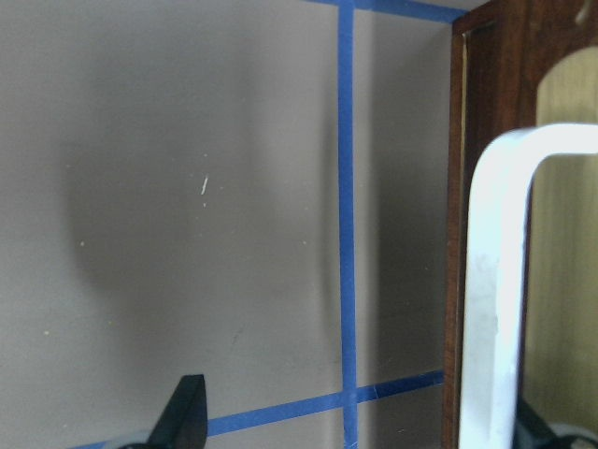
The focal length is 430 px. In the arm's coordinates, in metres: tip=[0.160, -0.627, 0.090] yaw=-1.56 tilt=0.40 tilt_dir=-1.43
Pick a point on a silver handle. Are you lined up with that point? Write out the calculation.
Silver handle: at (494, 280)
Going straight down, the gripper lands at: (259, 317)
Gap right in the picture ≈ 0.033 m
Gap up in the picture ≈ 0.042 m
Picture right, in the arm's axes = (cos(yaw), sin(yaw)) = (cos(-1.56), sin(-1.56)) = (0.011, -1.000)
Picture up, in the arm's axes = (-sin(yaw), cos(yaw)) = (1.000, 0.011)
Move = gap right × picture right + gap up × picture up = 0.033 × (0.011, -1.000) + 0.042 × (1.000, 0.011) = (0.042, -0.033) m
Target = tip + move = (0.160, -0.627) + (0.042, -0.033) = (0.202, -0.660) m
Length of the move = √(0.042² + (-0.033)²) = 0.053 m
Lined up (within 0.02 m)? 0.053 ≥ 0.02, so no
